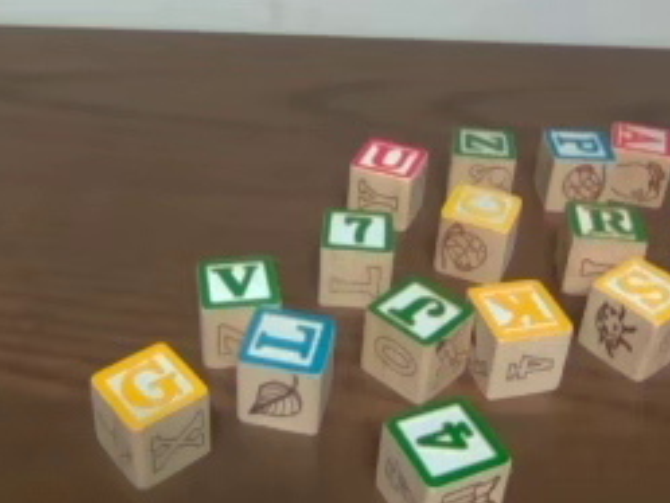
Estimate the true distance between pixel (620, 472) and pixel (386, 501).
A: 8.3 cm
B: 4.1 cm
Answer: A: 8.3 cm
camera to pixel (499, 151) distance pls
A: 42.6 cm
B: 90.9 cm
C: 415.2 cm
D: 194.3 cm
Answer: A: 42.6 cm
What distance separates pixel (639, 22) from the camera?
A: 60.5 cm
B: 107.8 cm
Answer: A: 60.5 cm
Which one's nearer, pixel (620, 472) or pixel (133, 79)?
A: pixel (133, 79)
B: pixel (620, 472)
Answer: B: pixel (620, 472)
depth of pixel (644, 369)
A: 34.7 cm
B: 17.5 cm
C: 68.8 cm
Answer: A: 34.7 cm
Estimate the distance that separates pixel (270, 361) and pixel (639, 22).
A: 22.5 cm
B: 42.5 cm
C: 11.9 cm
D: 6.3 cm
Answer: B: 42.5 cm
